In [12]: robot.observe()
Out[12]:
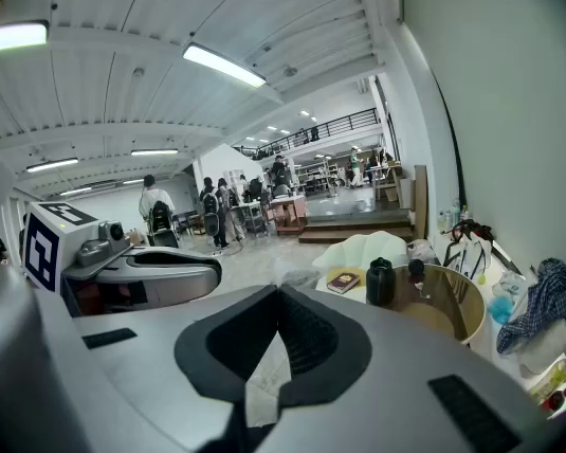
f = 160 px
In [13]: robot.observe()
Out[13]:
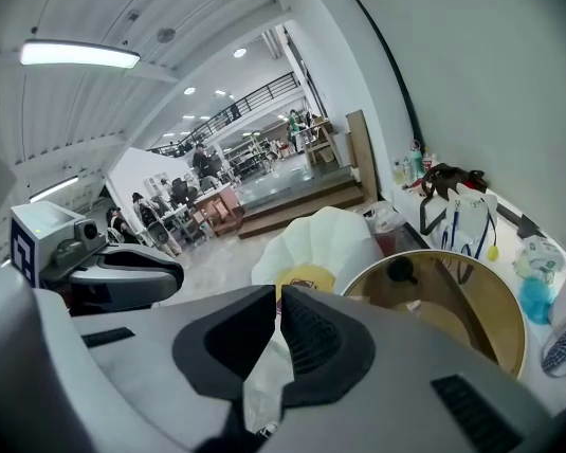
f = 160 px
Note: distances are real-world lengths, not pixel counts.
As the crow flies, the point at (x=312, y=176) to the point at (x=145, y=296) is 2.7 meters.
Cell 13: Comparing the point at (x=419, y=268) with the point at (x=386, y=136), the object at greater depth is the point at (x=386, y=136).
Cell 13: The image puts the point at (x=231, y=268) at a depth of 1.8 meters.
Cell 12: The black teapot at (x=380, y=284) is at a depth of 0.6 meters.
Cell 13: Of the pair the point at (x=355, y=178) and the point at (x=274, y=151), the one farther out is the point at (x=274, y=151).
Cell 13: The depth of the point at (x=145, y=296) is 0.1 meters.
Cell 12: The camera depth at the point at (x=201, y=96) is 2.0 meters.
